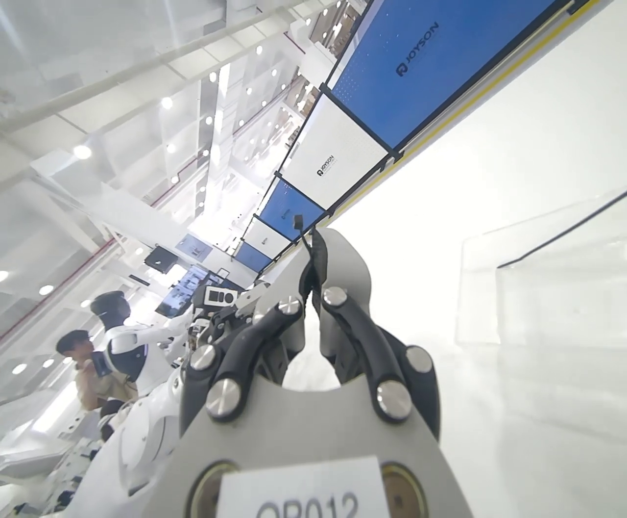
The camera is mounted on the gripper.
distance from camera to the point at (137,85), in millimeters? Approximately 4579 millimeters.
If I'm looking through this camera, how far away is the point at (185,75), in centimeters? Approximately 499.3 centimeters.
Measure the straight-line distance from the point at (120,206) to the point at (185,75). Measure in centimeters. Approximately 329.5 centimeters.
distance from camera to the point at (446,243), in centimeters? Approximately 26.9 centimeters.
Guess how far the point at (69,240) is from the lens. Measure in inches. Approximately 199.5 inches.
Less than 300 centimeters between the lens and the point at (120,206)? No.
